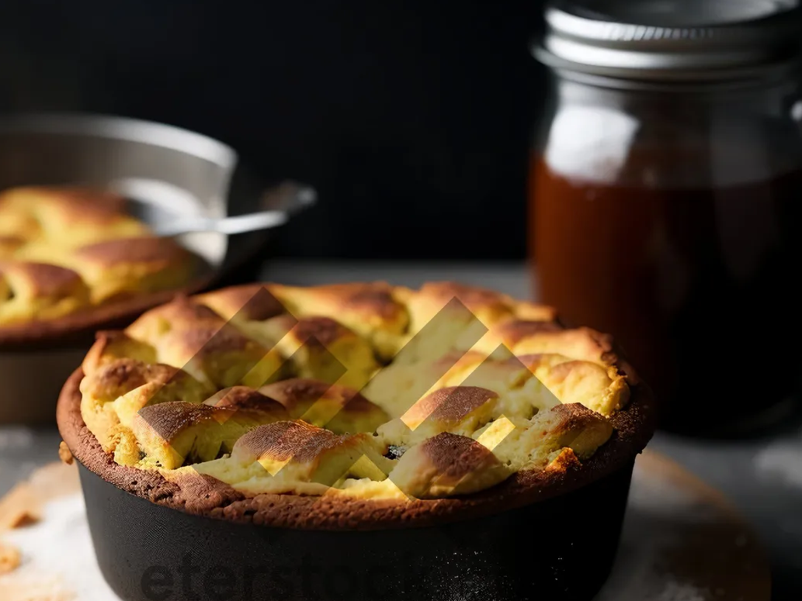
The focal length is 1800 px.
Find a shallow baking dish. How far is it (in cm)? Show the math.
Location: (360, 565)
Edge pixels: (99, 565), (612, 561)
Size in pixels = √((612 − 99)² + (565 − 561)²) = 513 px
True size ≈ 15.3 cm
Depth = focal length × true size ÷ size in pixels = 1800 × 15.3 ÷ 513 = 53.7 cm
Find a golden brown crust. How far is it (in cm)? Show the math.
Location: (335, 428)
Edge pixels: (60, 419), (651, 414)
Size in pixels = √((651 − 60)² + (419 − 414)²) = 591 px
True size ≈ 18.3 cm
Depth = focal length × true size ÷ size in pixels = 1800 × 18.3 ÷ 591 = 55.7 cm
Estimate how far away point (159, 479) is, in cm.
53.4
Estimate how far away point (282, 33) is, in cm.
86.0
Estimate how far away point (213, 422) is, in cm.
55.4
